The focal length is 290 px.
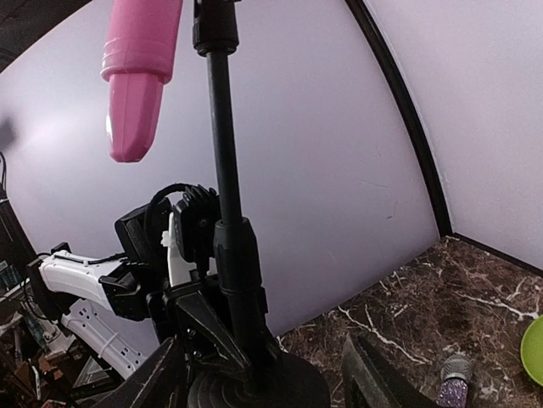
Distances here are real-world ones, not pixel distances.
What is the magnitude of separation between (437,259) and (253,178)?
0.475m

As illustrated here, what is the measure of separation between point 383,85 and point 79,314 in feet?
2.666

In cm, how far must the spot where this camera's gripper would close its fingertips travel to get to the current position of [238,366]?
8.3

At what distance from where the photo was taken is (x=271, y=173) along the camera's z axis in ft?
2.069

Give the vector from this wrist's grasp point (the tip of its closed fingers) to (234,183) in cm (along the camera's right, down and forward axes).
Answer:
(-1.5, -6.3, 5.4)

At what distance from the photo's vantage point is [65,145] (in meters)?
0.558

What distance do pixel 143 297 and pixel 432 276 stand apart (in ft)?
1.900

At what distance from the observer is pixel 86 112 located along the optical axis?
55.2 centimetres

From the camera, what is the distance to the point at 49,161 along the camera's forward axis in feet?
1.829

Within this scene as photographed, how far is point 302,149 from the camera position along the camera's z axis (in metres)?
0.630

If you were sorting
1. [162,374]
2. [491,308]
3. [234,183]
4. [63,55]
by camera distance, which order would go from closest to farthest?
[162,374]
[234,183]
[491,308]
[63,55]

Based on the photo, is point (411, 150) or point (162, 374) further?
point (411, 150)

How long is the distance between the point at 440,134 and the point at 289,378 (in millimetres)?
620

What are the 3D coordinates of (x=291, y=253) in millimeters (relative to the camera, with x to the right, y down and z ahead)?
(64, 114, 669)

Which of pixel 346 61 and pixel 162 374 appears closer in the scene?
pixel 162 374

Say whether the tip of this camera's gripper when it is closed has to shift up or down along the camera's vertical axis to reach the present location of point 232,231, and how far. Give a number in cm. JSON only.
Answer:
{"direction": "up", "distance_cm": 3.8}

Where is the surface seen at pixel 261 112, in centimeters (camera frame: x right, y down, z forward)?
(-0.4, -19.8, 60.5)

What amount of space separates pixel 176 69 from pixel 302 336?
651mm

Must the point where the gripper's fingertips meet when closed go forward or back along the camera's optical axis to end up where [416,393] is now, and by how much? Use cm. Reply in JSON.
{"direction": "back", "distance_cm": 3.8}

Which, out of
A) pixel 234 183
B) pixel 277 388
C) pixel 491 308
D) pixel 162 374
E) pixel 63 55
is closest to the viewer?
pixel 162 374

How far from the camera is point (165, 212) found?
0.272 metres

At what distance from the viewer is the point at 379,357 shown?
7.4 cm

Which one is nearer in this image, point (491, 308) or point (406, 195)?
point (491, 308)

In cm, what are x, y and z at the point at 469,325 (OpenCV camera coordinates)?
(36.1, 21.1, 39.2)

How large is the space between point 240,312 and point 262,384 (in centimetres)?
6.9

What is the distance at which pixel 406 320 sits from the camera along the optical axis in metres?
0.492

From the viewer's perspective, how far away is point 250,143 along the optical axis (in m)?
0.614
